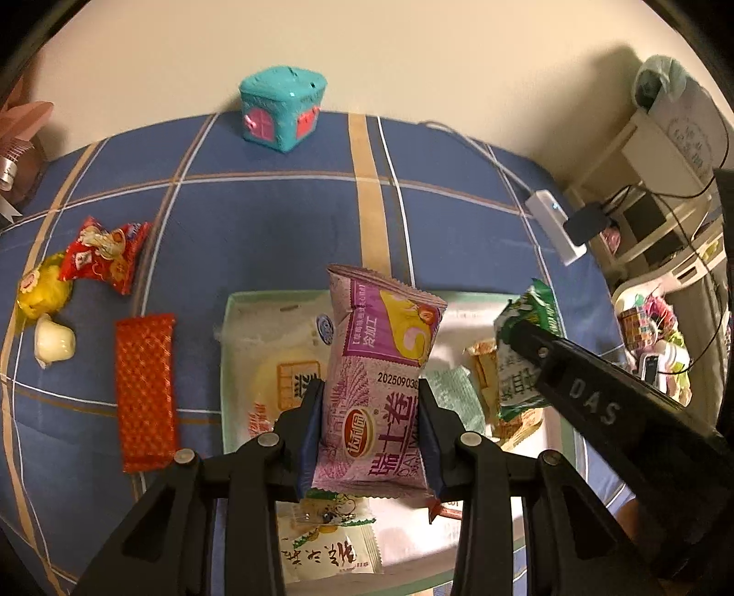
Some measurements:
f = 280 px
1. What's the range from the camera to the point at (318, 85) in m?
0.227 metres
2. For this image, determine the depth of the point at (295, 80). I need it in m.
0.214 metres
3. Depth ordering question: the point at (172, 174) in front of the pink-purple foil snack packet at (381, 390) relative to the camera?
no
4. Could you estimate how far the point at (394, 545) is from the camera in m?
0.166 metres
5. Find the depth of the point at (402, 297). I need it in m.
0.125 metres
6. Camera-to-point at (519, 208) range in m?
0.351 metres
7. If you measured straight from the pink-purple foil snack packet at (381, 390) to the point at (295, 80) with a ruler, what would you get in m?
0.309 metres
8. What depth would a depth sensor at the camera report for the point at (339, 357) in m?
0.107 metres
